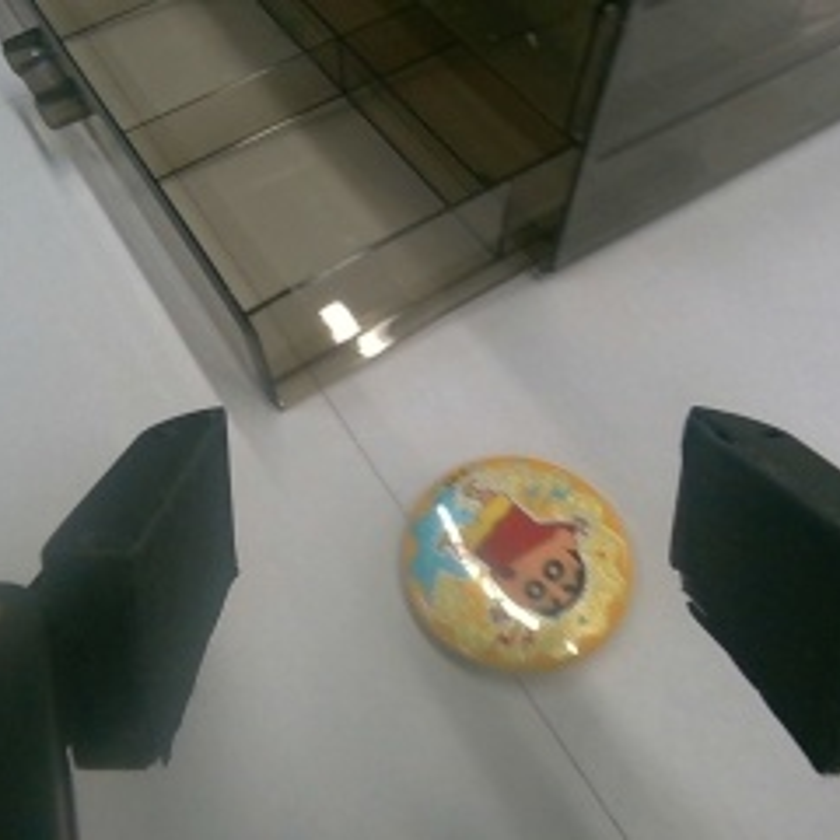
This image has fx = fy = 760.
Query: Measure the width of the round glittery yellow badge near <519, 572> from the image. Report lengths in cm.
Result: 4.3 cm.
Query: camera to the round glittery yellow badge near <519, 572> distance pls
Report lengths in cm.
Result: 14.2 cm.
